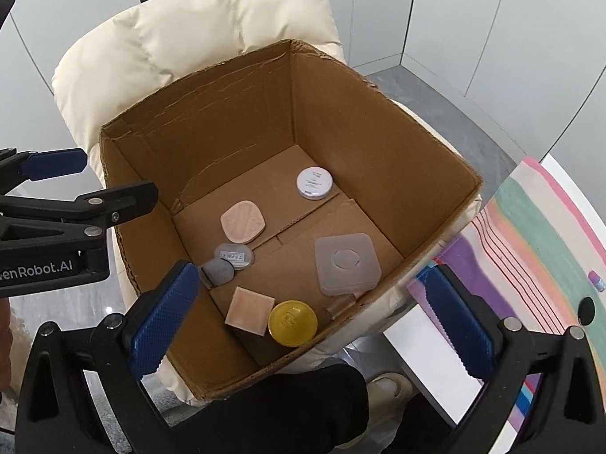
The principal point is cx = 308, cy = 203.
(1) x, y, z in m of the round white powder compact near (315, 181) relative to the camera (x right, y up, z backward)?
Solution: [0.008, 0.008, -0.434]
